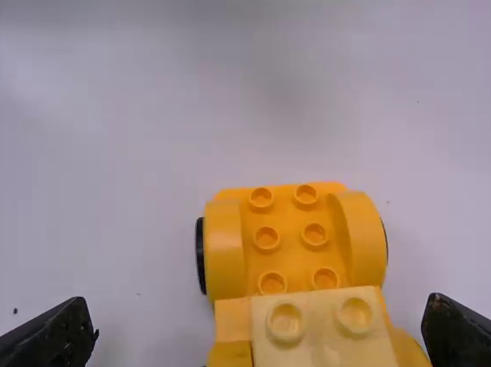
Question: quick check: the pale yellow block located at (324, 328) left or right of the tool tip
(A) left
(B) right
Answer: (B)

